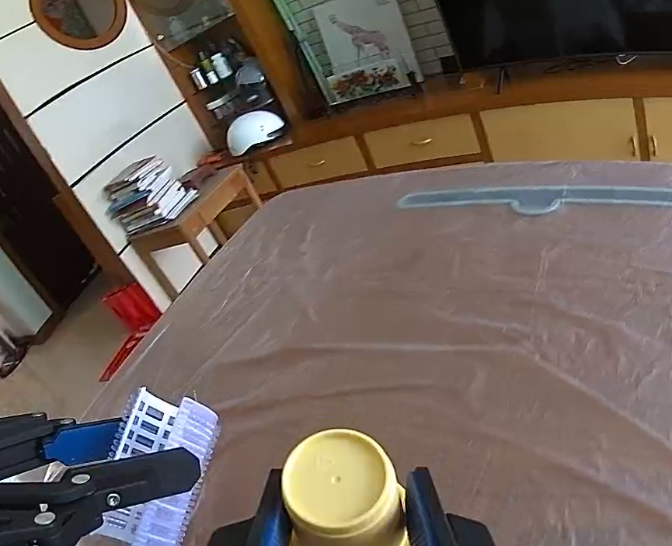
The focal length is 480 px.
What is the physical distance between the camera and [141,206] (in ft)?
5.916

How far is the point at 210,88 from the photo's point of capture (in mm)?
2274

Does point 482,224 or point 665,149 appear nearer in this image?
point 482,224

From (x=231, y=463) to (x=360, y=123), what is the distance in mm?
1694

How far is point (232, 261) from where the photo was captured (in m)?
0.508

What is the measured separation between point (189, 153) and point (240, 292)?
80.90 inches

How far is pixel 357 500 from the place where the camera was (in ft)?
0.308

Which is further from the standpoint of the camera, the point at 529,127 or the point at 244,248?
the point at 529,127

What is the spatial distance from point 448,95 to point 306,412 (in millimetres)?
1656

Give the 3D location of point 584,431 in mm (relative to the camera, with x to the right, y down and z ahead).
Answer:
(121, 72, 201)

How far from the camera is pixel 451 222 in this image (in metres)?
0.395

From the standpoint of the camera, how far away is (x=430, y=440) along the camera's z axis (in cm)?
23.3

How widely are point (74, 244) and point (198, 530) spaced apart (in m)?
3.460

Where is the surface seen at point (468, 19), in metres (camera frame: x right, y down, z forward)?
(0.453, -0.941, 1.526)

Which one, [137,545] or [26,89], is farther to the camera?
[26,89]

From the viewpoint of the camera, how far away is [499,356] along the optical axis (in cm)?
26.0

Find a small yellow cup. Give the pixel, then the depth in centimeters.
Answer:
(347,510), 9.2 centimeters

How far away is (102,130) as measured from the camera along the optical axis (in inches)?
73.35
